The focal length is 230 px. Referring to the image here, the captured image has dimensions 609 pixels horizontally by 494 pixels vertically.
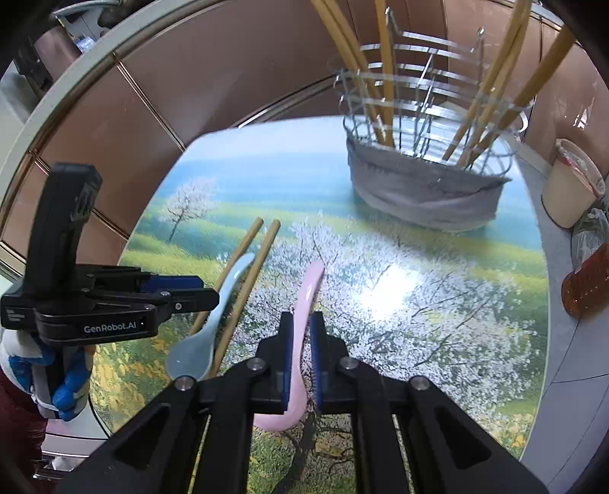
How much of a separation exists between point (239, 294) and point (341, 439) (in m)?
0.16

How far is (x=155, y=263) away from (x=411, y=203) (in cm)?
31.7

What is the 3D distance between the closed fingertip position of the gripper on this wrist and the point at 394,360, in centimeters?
8.5

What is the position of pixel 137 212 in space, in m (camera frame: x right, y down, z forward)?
(-0.390, -0.105, 0.452)

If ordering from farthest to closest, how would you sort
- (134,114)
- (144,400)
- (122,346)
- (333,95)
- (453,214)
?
(333,95) → (134,114) → (122,346) → (144,400) → (453,214)

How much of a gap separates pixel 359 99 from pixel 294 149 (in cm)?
17.0

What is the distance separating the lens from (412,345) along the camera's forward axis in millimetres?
155

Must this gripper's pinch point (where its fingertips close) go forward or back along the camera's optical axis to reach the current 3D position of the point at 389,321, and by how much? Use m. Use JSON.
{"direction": "forward", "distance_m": 0.040}

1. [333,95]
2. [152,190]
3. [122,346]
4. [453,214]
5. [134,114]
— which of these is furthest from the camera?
[333,95]

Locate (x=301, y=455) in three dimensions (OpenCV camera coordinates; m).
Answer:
(0.000, 0.161, 0.137)

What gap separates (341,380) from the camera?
7.4 centimetres

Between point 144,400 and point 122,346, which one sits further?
point 122,346

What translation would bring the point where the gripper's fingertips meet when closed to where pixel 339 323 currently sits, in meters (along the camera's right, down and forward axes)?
(0.029, 0.018, 0.052)

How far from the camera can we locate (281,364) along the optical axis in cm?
8.1

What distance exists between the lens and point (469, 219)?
0.14 metres

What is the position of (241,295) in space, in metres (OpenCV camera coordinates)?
(-0.058, 0.038, 0.218)

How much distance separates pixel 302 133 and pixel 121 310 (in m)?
0.32

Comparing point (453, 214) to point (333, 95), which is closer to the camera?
point (453, 214)

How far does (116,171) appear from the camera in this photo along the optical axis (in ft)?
1.17

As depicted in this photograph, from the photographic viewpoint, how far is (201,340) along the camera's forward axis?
0.20 metres

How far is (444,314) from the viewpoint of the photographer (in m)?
0.16

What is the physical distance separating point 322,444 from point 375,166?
220mm

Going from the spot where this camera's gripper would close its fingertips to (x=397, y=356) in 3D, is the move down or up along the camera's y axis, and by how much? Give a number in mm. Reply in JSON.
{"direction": "down", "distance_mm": 39}

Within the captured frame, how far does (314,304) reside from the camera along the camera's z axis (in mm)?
194

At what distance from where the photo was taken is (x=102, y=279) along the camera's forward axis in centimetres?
13.9

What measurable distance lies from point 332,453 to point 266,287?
6.32 inches

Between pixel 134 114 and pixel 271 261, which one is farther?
pixel 134 114
